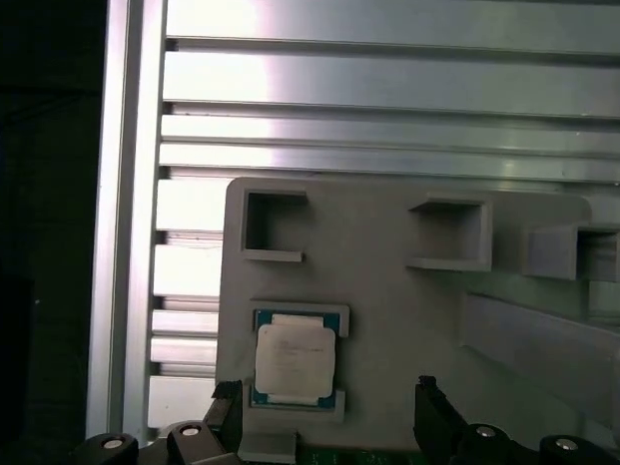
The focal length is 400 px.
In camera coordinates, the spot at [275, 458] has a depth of 0.205 m.
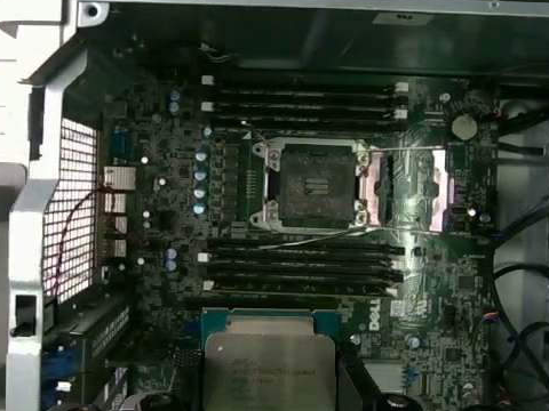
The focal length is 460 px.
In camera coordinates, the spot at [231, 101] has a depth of 0.352 m.
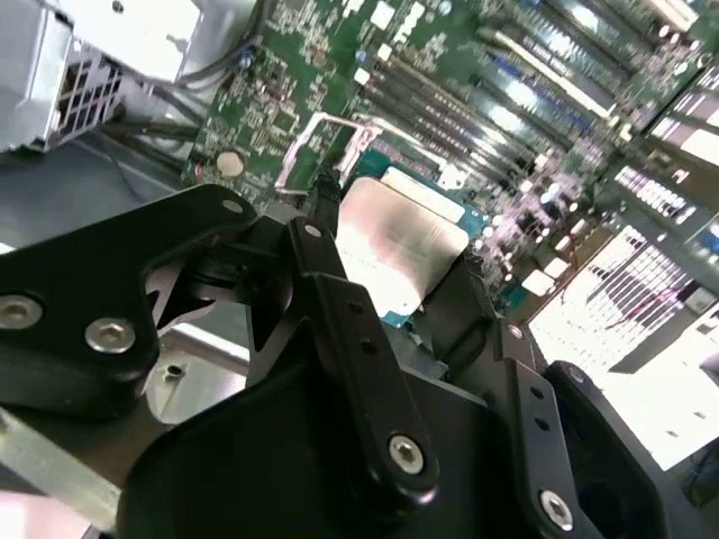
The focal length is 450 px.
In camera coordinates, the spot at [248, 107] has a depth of 0.325 m.
